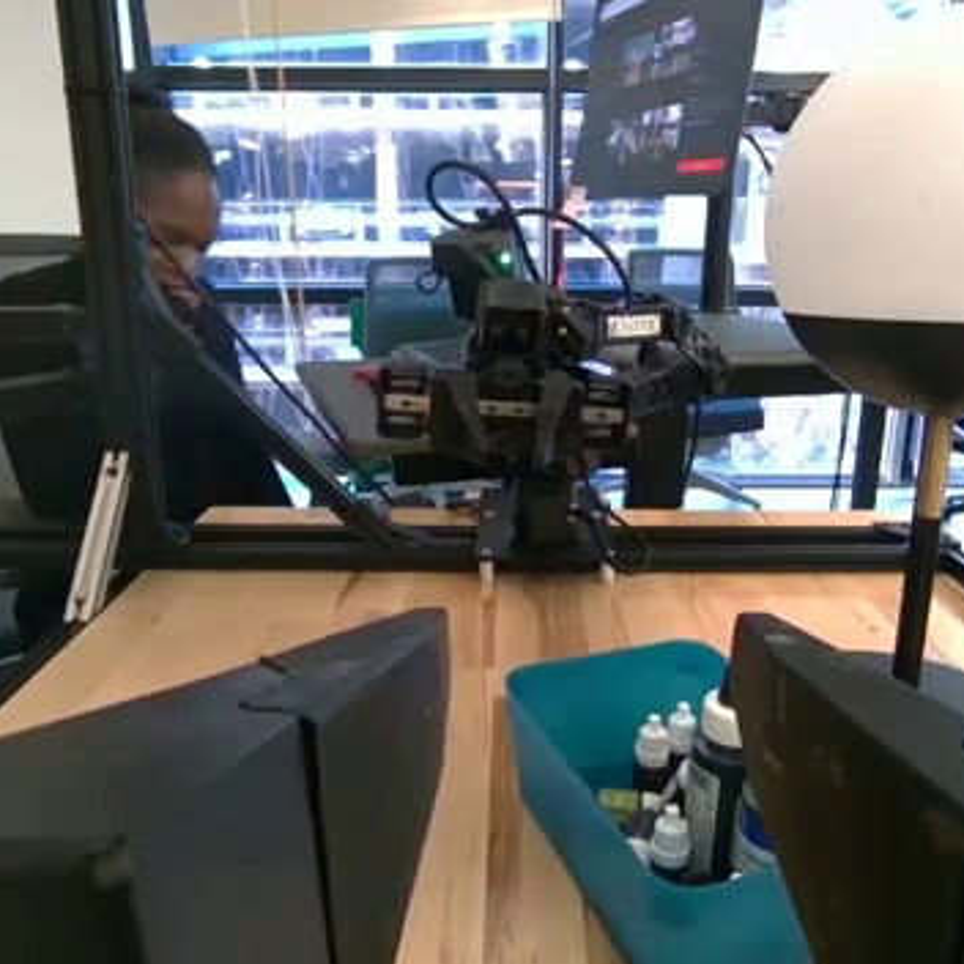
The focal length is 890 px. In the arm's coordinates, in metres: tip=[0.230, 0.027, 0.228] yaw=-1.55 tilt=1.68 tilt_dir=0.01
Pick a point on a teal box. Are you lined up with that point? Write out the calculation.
Teal box: pixel (710, 935)
Where the gripper would land if lowered straight down: below the image
Offset right in the image ≈ 0.061 m
Offset up in the image ≈ 0.178 m
Image right, in the arm's axes = (cos(yaw), sin(yaw)) = (cos(-1.55), sin(-1.55)) = (0.021, -1.000)
Image up, in the arm's axes = (-sin(yaw), cos(yaw)) = (1.000, 0.021)
Move = offset right × image right + offset up × image up = 0.061 × (0.021, -1.000) + 0.178 × (1.000, 0.021) = (0.179, -0.057) m
Target = tip + move = (0.230, 0.027) + (0.179, -0.057) = (0.409, -0.030) m
Distance to move = √(0.179² + (-0.057)²) = 0.188 m
Lined up (within 0.02 m)? 0.188 ≥ 0.02, so no
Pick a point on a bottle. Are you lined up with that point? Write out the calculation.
Bottle: pixel (716, 751)
Where the gripper would land if lowered straight down: below the image
Offset right in the image ≈ 0.076 m
Offset up in the image ≈ 0.250 m
Image right, in the arm's axes = (cos(yaw), sin(yaw)) = (cos(-1.55), sin(-1.55)) = (0.021, -1.000)
Image up, in the arm's axes = (-sin(yaw), cos(yaw)) = (1.000, 0.021)
Move = offset right × image right + offset up × image up = 0.076 × (0.021, -1.000) + 0.250 × (1.000, 0.021) = (0.252, -0.071) m
Target = tip + move = (0.230, 0.027) + (0.252, -0.071) = (0.482, -0.044) m
Distance to move = √(0.252² + (-0.071)²) = 0.262 m
Lined up (within 0.02 m)? 0.262 ≥ 0.02, so no
